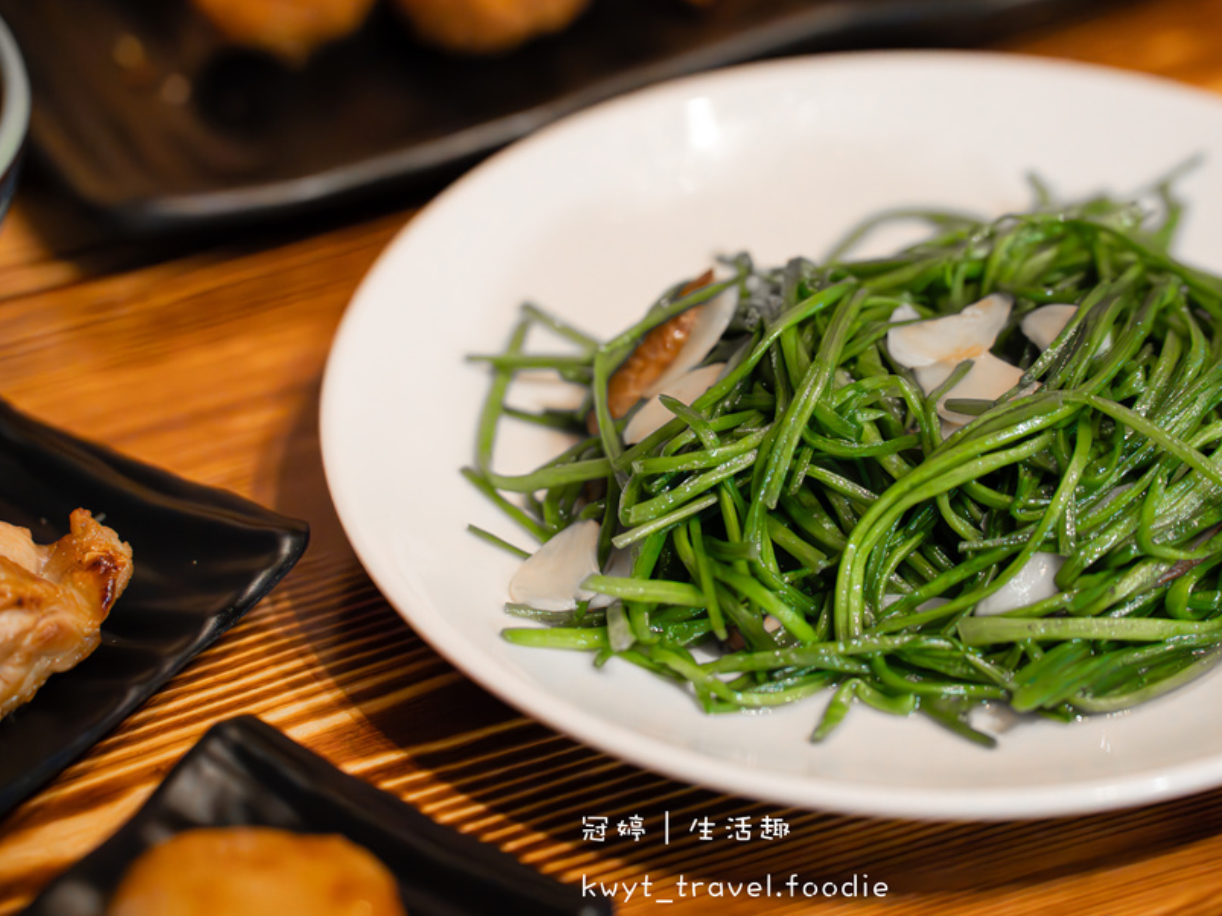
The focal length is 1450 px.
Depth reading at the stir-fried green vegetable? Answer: 24.3 centimetres
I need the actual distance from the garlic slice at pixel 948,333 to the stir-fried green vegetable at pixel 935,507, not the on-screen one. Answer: 3.3 centimetres
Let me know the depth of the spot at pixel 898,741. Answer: 21.7 centimetres
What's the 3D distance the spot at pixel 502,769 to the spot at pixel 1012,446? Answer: 9.7 centimetres
